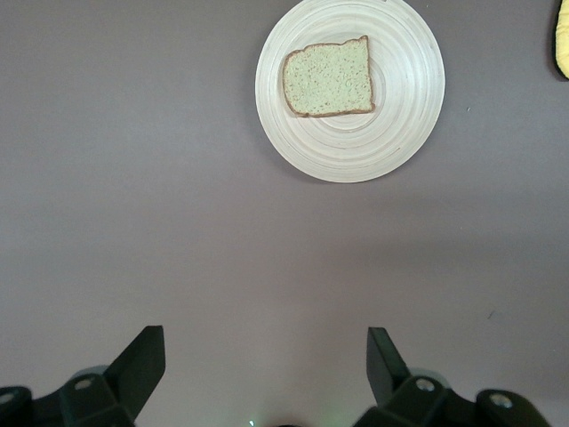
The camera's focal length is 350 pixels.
Length of the straight line joining point x=507, y=107 and the plate at pixel x=400, y=107?
18.4 cm
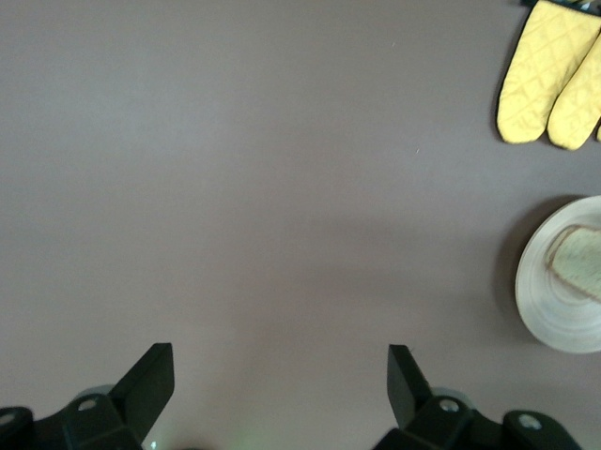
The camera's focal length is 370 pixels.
Length of the straight line joining point x=27, y=220 and the plate at pixel x=549, y=313?
95.5 cm
